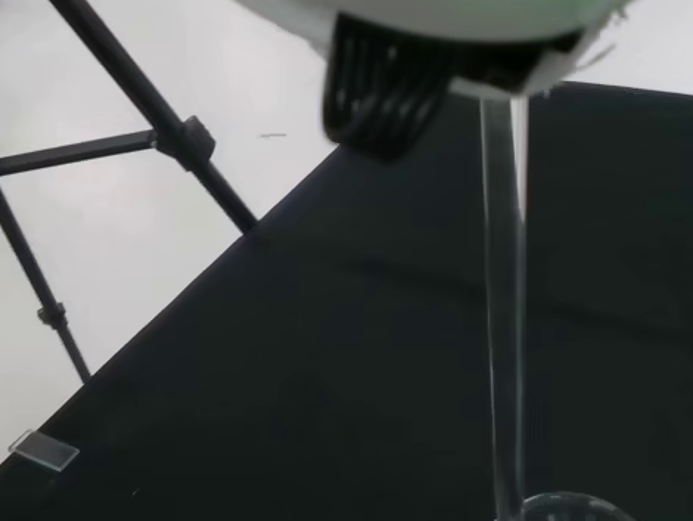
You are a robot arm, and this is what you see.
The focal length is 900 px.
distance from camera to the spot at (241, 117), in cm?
Approx. 237.6 cm.
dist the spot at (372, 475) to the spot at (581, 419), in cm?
Approx. 12.9 cm.
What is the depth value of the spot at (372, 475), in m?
Approx. 0.529 m.
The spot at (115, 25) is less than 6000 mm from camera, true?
Yes.
